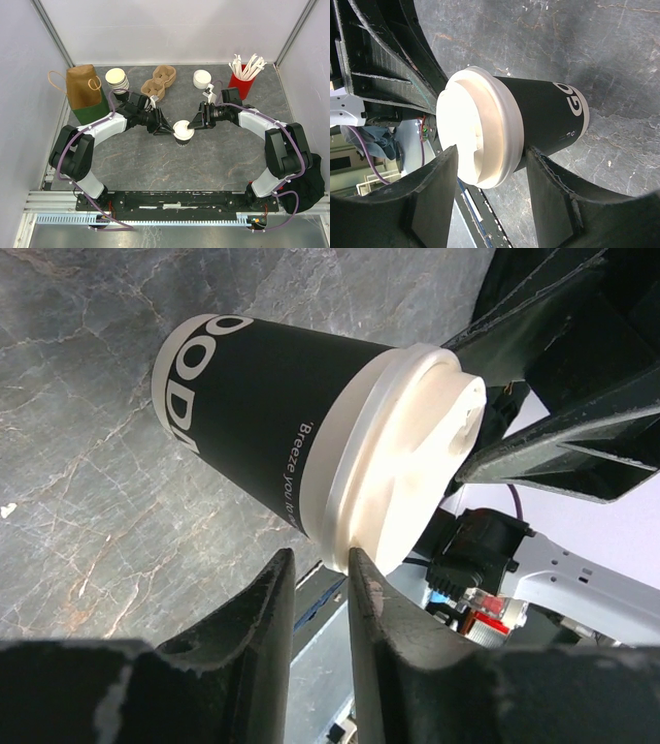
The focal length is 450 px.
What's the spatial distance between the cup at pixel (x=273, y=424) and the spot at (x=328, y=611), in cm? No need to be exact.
39 cm
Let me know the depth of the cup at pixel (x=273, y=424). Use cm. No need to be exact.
15 cm
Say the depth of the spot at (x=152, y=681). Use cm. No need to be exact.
3 cm
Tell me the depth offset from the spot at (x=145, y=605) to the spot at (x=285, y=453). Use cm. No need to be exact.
-10 cm
